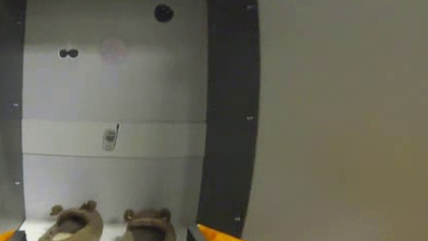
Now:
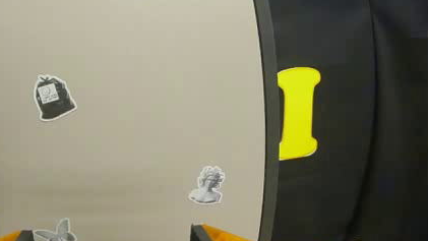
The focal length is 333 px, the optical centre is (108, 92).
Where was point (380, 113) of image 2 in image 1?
hidden
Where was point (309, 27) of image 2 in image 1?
hidden
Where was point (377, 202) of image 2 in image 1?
hidden
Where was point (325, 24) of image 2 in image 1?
hidden
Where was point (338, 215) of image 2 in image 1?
out of view
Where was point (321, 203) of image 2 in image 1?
hidden
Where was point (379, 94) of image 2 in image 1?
hidden
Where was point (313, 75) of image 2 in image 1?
hidden
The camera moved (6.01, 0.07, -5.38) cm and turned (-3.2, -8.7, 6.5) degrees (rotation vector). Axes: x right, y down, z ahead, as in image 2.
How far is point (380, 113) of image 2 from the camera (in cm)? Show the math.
In image 1: hidden, so can't triangulate
Depth by eye ≈ 81.5 cm
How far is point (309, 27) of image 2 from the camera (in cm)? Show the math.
In image 1: hidden, so can't triangulate
Depth by eye ≈ 85.0 cm
